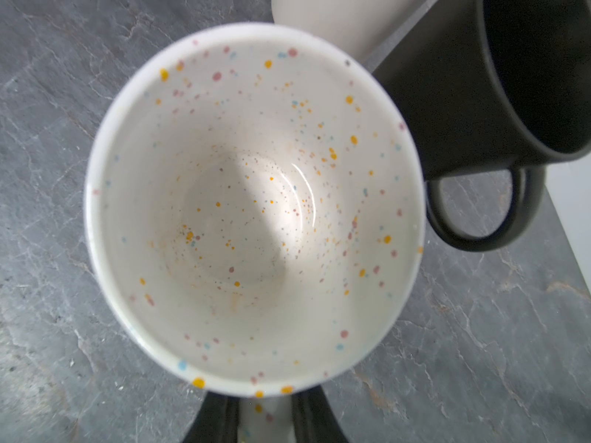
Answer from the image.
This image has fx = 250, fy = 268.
**Question:** If the speckled mug at (255, 197) and the handle at (526, 177) swapped places, which way would the speckled mug at (255, 197) have to move across the image, right or left?
**Answer:** right

**Question:** Which direction, right or left in the image, do you nudge the handle at (526, 177) to move it nearer the speckled mug at (255, 197)?
**Answer:** left

